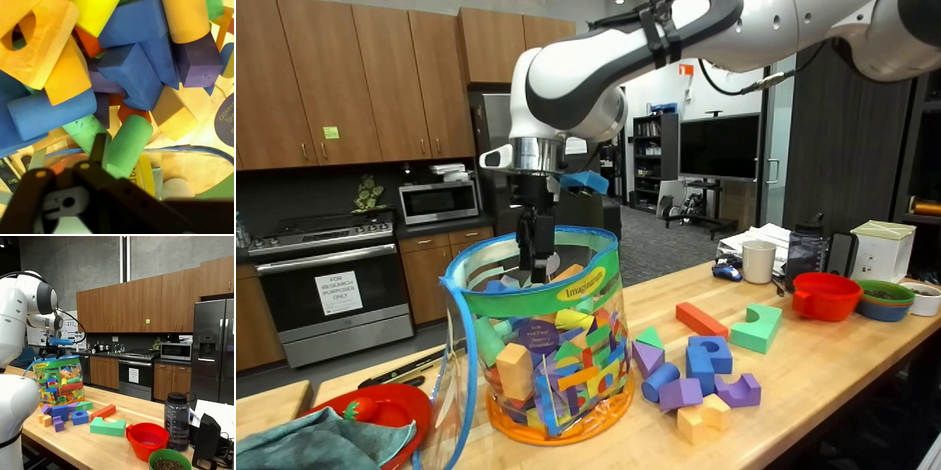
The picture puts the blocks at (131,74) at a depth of 24.8 centimetres.
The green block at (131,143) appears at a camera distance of 27.0 centimetres.
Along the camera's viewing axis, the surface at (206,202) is 9.1 centimetres out.
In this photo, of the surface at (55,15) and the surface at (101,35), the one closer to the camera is the surface at (55,15).
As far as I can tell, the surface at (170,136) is 27.6 centimetres from the camera.
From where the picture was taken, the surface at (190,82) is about 26.8 centimetres away.
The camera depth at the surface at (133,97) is 27.6 centimetres.
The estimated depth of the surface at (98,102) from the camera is 31.1 centimetres.
